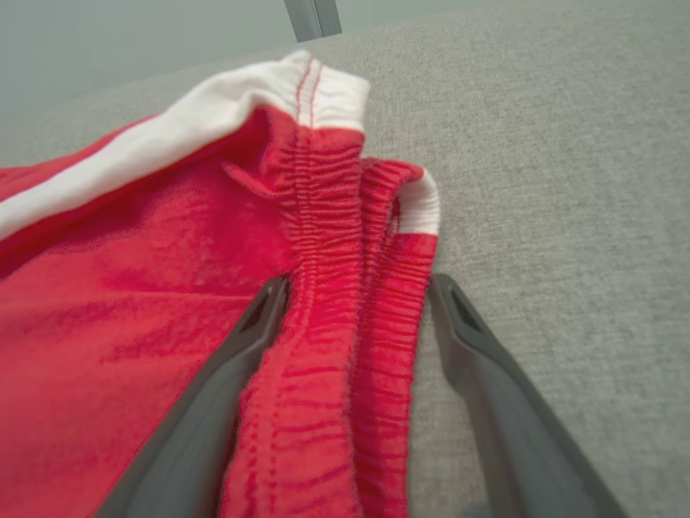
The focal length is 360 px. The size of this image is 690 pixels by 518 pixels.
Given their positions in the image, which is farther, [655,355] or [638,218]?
[638,218]

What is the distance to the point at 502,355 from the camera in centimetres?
7.6

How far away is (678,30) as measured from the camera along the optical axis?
15.4cm

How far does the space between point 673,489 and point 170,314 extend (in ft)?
0.408

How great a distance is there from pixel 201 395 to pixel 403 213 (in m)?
0.073

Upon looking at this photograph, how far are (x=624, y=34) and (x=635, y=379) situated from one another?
171 mm

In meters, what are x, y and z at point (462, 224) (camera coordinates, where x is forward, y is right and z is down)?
(0.109, 0.036, -0.010)

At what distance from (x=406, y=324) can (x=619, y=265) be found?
5.8cm

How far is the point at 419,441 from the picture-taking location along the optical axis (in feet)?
0.258

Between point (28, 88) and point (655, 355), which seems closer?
point (655, 355)

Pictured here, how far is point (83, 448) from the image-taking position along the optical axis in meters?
0.086

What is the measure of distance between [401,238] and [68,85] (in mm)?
766

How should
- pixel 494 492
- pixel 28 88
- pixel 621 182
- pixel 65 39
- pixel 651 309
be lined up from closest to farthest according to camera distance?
pixel 494 492
pixel 651 309
pixel 621 182
pixel 65 39
pixel 28 88

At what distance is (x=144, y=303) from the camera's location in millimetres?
107

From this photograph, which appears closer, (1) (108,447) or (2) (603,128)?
(1) (108,447)

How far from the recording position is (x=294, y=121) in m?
0.096

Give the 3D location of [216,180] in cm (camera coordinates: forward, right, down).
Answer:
(10.9, -4.0, -2.4)

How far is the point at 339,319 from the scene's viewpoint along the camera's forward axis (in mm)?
89

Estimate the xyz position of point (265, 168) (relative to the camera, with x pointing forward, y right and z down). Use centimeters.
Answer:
(10.0, -2.2, -2.6)

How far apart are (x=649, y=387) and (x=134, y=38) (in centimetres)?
71.2

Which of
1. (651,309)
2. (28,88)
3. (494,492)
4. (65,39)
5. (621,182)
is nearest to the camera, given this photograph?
(494,492)

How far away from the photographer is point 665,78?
133 mm

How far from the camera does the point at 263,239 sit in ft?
0.354
